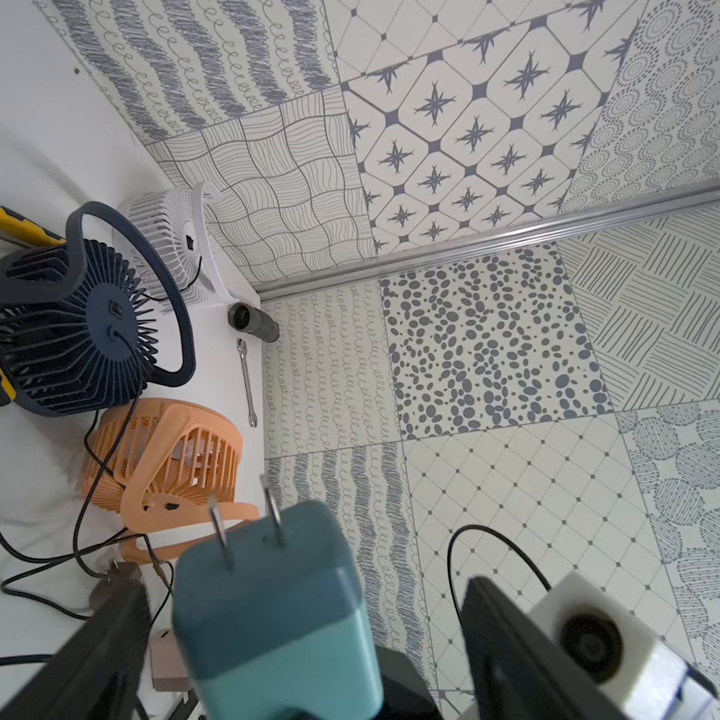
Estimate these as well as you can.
<question>Which way, left or right, should the view swing so the shot moves off the teal plug and onto the dark fan at (63, 322)?</question>
<answer>Left</answer>
<question>As a shutter curtain closes across the frame starting from the right, which is hidden last, the teal plug or the dark fan at (63, 322)?</question>
<answer>The dark fan</answer>
<question>If the items were listed from top to bottom as they appear in the image, would the teal plug come before the dark fan at (63, 322)?</question>
<answer>No</answer>
